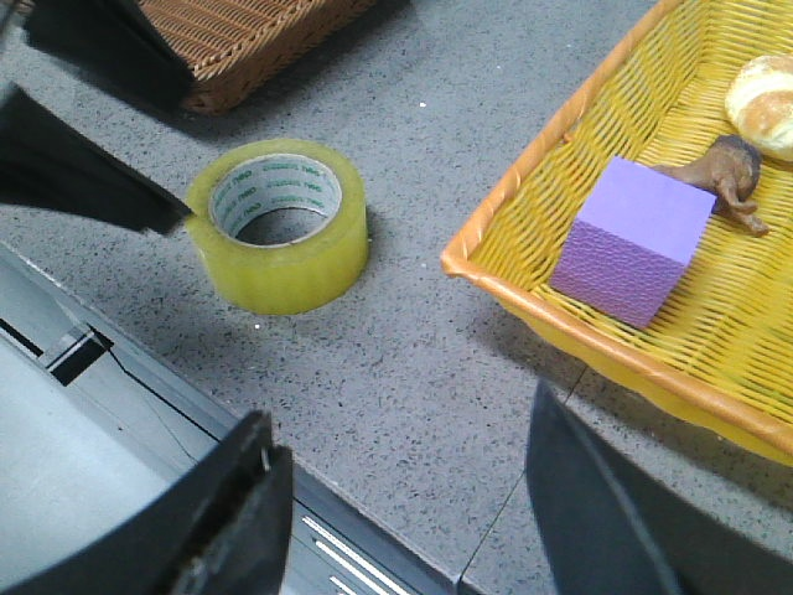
<question>If we cropped this photo down to only its right half, would the bread roll at (758, 102) still be in it?</question>
<answer>yes</answer>
<question>If the arm was aimed at the yellow tape roll at (265, 176) but stopped at the purple block at (639, 223), on which side of its target did it miss, right or left?</question>
<answer>right</answer>
<question>If this image were displayed normally, would the yellow tape roll at (265, 176) show up on the left or right half?</question>
<answer>left</answer>
